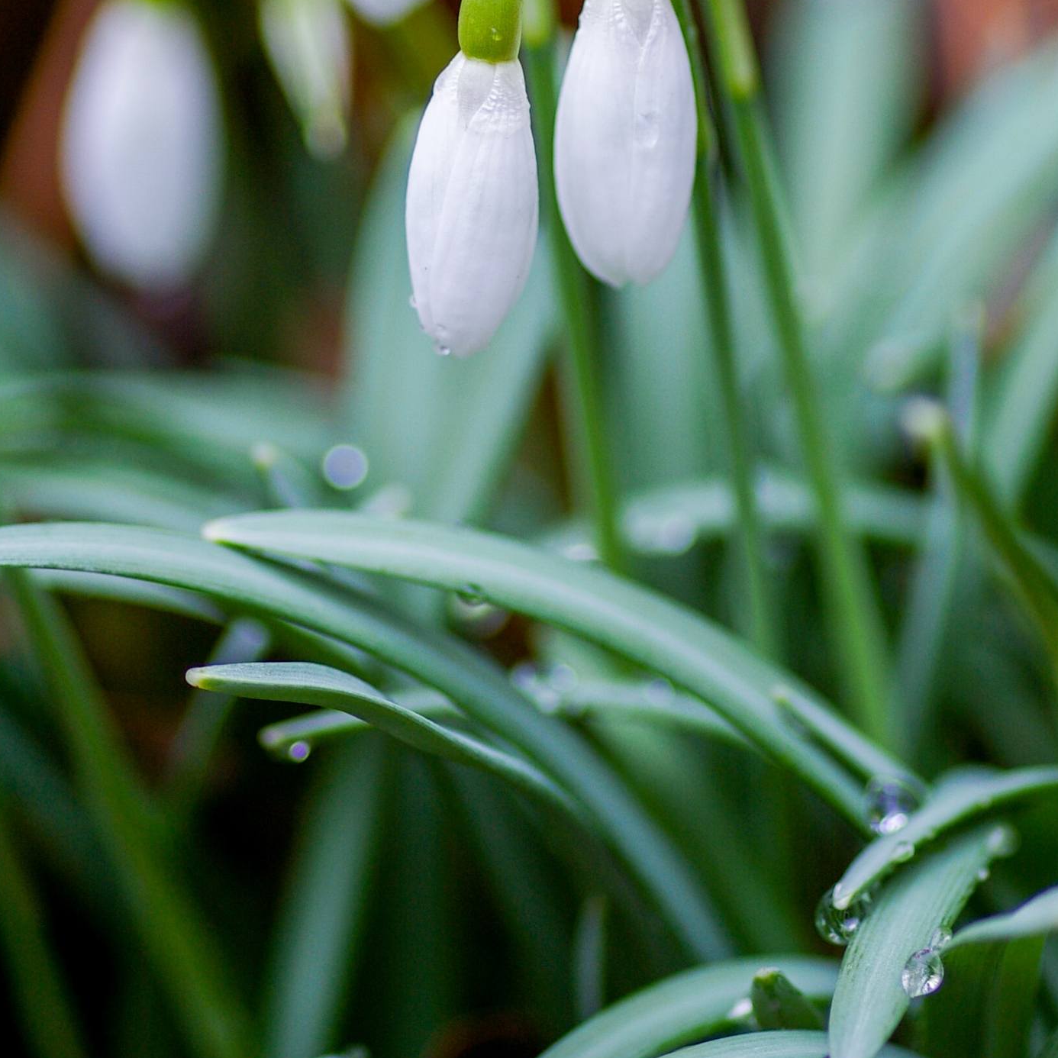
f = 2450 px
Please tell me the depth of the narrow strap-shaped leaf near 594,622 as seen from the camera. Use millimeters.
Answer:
128
